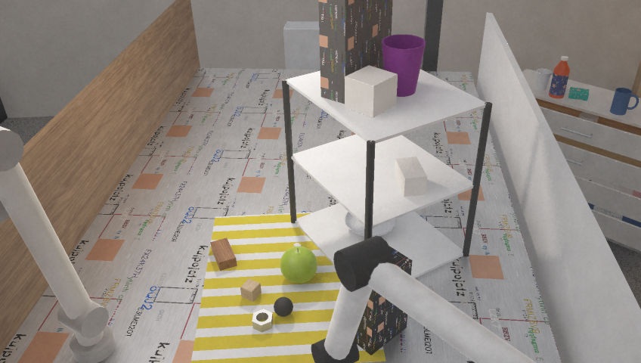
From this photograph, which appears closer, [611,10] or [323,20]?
[323,20]

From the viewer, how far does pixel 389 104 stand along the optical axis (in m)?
1.102

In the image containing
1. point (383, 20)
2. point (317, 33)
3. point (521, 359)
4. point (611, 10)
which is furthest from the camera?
point (611, 10)

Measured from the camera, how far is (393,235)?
4.533 ft

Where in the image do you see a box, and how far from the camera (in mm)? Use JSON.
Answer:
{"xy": [370, 91], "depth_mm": 1051}

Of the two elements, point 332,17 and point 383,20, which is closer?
point 332,17

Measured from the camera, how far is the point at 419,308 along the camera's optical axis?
0.661 m

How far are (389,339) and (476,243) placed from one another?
0.376 m

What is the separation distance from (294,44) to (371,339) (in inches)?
71.57

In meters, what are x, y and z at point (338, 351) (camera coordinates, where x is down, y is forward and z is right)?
(0.247, 0.840, 0.026)

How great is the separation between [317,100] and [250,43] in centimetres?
285.9

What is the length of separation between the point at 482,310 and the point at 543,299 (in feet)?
0.669

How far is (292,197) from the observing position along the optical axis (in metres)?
1.397

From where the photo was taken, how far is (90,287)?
1.266 metres

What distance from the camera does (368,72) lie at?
43.11 inches

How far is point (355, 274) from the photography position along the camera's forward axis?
66.8 centimetres

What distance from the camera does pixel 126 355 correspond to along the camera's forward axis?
110.9 cm

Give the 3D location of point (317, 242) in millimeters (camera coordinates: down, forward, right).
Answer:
(144, 1367, -8)
